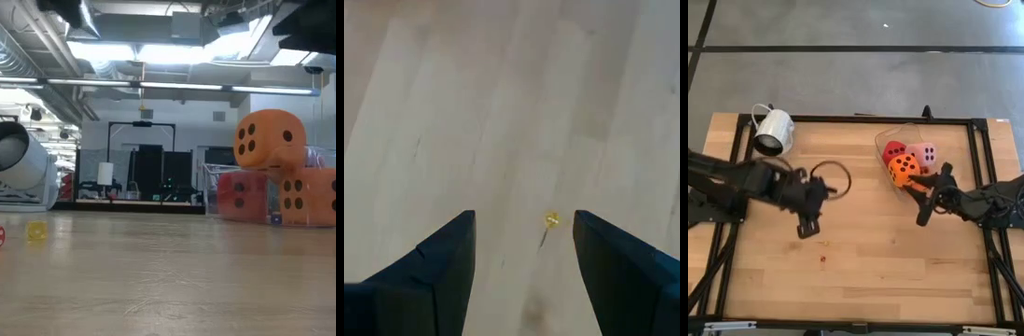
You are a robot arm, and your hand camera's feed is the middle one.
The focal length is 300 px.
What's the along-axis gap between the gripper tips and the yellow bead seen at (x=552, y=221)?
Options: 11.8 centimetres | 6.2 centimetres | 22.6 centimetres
22.6 centimetres

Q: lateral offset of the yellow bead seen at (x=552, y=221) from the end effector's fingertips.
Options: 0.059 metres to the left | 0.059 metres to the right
0.059 metres to the right

